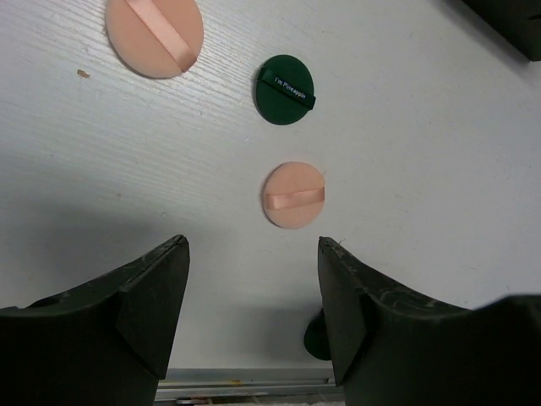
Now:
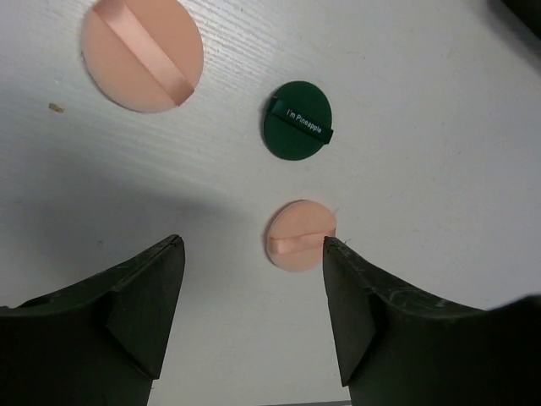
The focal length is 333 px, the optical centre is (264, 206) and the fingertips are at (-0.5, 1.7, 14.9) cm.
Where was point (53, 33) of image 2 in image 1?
[82, 12]
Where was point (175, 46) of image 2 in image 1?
[180, 21]
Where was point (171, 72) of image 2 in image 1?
[178, 43]
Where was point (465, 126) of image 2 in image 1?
[432, 99]
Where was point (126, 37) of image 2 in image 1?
[142, 14]
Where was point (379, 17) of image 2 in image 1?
[347, 2]
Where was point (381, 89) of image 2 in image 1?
[354, 63]
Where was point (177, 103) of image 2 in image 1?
[183, 70]
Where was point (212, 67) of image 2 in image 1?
[210, 42]
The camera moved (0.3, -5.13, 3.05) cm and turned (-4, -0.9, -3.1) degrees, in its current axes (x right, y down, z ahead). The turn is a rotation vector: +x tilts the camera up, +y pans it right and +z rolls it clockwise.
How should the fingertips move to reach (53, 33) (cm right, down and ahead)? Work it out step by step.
Match in image 1: (82, 12)
Lens distortion: small
With the camera's turn undone = (82, 12) rotated by (4, 0.9, 3.1) degrees = (92, -29)
Shift in y = -29 - 33 = -62 px
Pixels from centre = -29 - 206 = -235 px
Depth = (focal length * move down - pixels from centre * move ahead) / shift = (333 * (-5.13) - (-235) * 3.05) / (-62) = (-1708.29 - (-716.75)) / (-62) = -991.54 / (-62) = 16.0 cm
Right of the camera: about -10.3 cm
Down from the camera: about -8.4 cm
Offset = (right, down, depth) - fingertips = (-10.3, -8.4, 16.0) - (-0.5, 1.7, 14.9) = (-9.8, -10.1, 1.1) cm
If I closed now, would that point be between the fingertips? no
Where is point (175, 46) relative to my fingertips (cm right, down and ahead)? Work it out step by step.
Match in image 1: (180, 21)
Lens distortion: small
With the camera's turn undone = (180, 21) rotated by (4, 0.9, 3.1) degrees = (193, -14)
Shift in y = -14 - 46 = -60 px
Pixels from centre = -14 - 206 = -220 px
Depth = (focal length * move down - pixels from centre * move ahead) / shift = (333 * (-5.13) - (-220) * 3.05) / (-60) = (-1708.29 - (-671)) / (-60) = -1037.29 / (-60) = 17.3 cm
Right of the camera = (x - centre x) * depth / focal length = (175 - 264) * 17.3 / 333 = -4.6 cm
Down from the camera = (y - centre y) * depth / focal length = (46 - 206) * 17.3 / 333 = -8.3 cm
Offset = (right, down, depth) - fingertips = (-4.6, -8.3, 17.3) - (-0.5, 1.7, 14.9) = (-4.1, -10.0, 2.4) cm
If I closed now, would that point be between the fingertips? no
